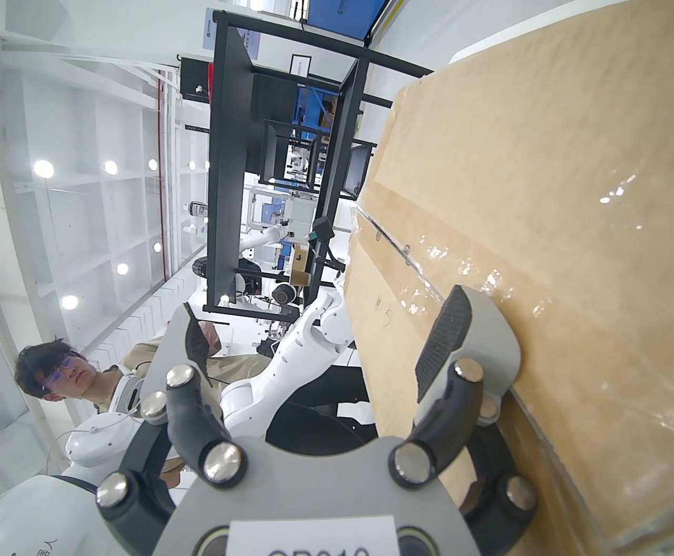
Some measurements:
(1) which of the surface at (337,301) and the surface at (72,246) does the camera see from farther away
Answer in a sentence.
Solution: Of the surface at (337,301) and the surface at (72,246), the more remote from the camera is the surface at (72,246).
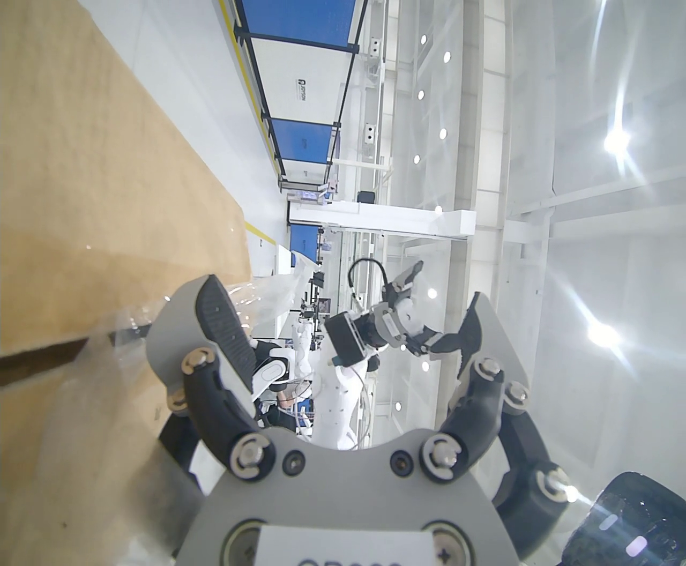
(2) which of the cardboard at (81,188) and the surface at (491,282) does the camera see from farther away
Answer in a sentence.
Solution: Of the cardboard at (81,188) and the surface at (491,282), the more remote from the camera is the surface at (491,282).
